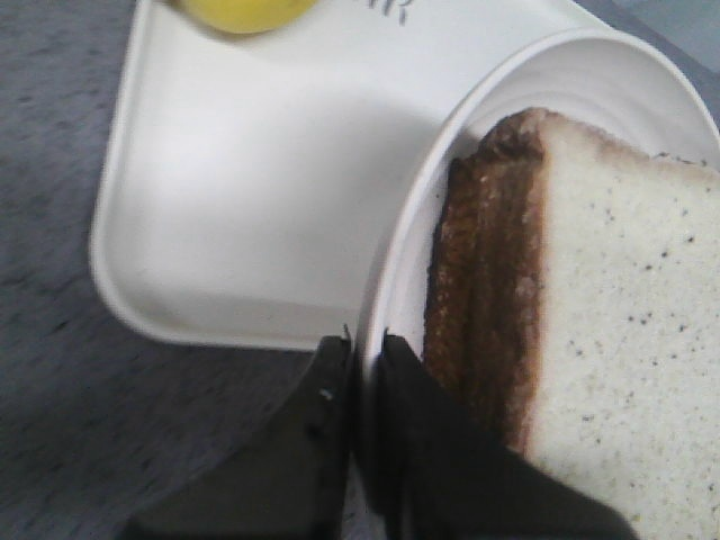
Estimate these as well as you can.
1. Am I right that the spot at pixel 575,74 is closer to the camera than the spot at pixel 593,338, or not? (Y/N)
N
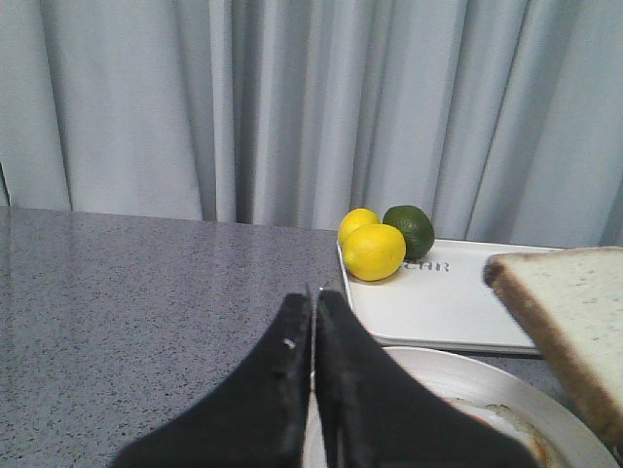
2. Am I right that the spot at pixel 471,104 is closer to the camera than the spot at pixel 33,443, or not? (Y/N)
N
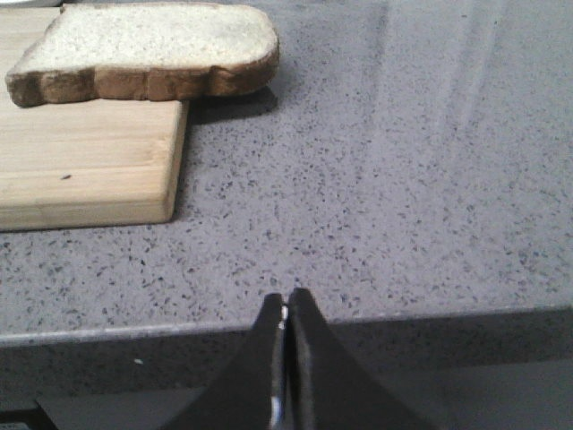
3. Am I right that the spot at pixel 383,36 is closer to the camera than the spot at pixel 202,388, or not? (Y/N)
N
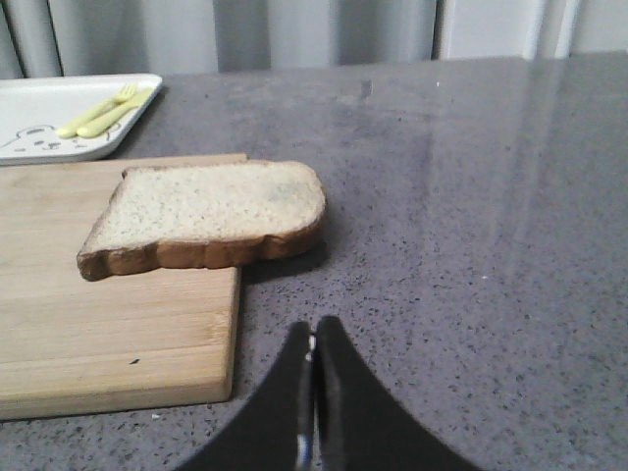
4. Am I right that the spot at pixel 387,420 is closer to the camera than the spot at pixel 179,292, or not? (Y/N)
Y
